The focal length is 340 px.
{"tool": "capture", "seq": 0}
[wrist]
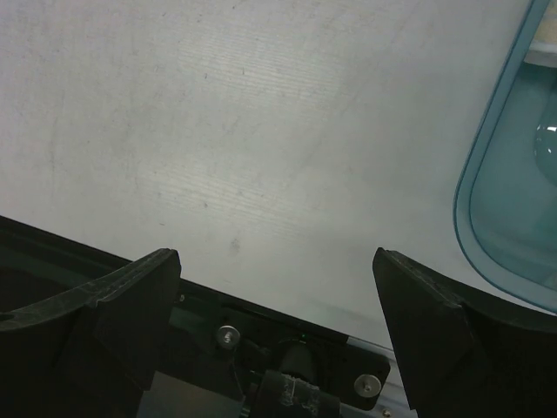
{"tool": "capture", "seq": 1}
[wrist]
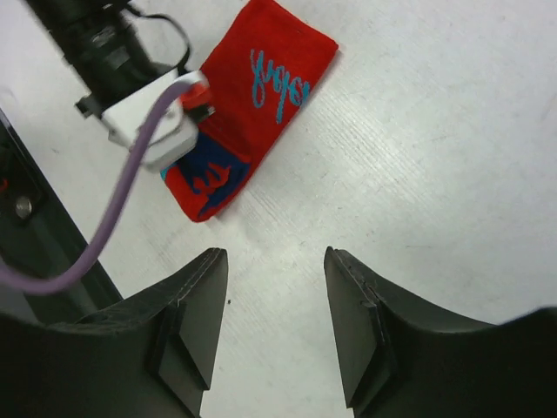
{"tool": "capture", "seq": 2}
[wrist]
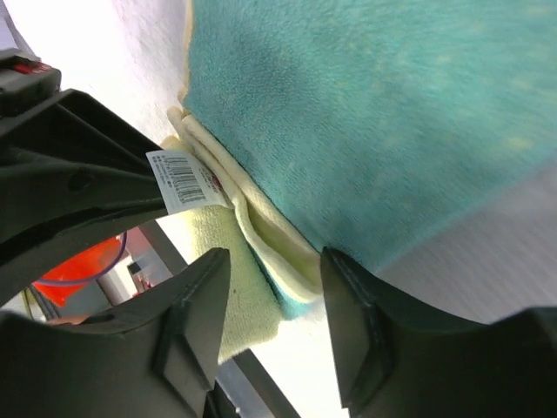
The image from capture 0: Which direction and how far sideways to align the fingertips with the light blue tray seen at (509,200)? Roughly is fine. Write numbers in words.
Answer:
Right two hundred twenty-three millimetres.
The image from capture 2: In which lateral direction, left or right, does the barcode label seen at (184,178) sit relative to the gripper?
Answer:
Left.
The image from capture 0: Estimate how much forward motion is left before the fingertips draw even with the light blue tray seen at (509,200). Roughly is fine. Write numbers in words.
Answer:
One hundred thirty millimetres.
